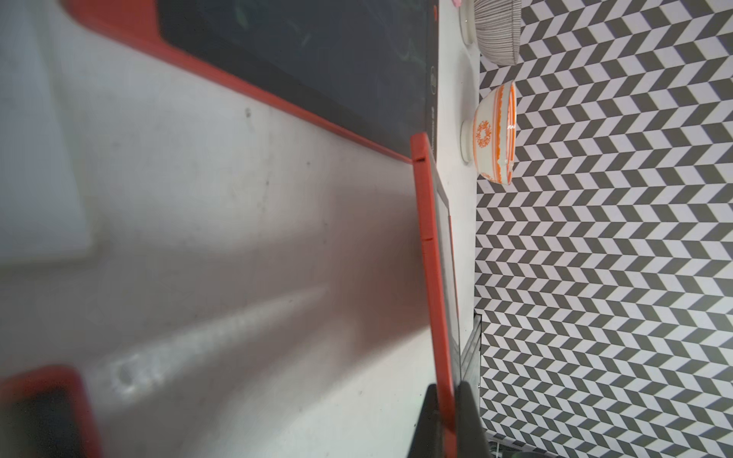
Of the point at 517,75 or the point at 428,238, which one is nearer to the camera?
the point at 428,238

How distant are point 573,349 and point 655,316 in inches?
6.12

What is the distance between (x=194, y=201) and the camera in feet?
0.232

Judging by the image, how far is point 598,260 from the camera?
0.512 m

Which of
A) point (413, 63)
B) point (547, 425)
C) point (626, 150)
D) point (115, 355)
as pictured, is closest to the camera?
point (115, 355)

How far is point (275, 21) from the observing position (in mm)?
85

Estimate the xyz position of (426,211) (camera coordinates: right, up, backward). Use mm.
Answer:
(14, 5, -67)

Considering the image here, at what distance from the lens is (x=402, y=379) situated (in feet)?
0.632

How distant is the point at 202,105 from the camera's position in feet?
0.230

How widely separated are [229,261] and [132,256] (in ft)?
0.078

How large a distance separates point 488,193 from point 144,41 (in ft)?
1.976

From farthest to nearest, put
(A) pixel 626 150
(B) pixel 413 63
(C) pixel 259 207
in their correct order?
(A) pixel 626 150, (B) pixel 413 63, (C) pixel 259 207

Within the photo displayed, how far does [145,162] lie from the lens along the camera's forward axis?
61mm

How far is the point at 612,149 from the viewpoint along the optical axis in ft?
1.535

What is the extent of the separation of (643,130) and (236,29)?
634 millimetres

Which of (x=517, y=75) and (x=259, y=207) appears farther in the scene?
(x=517, y=75)

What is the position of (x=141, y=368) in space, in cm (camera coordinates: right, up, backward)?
(-6.2, -3.4, -6.8)

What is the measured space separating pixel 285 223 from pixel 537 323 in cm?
66.8

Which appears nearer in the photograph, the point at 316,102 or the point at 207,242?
the point at 207,242

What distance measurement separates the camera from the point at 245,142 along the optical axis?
8.1cm

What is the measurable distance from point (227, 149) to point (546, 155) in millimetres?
602

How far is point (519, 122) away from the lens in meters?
0.524

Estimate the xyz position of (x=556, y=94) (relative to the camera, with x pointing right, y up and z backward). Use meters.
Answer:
(0.346, 0.249, -0.489)
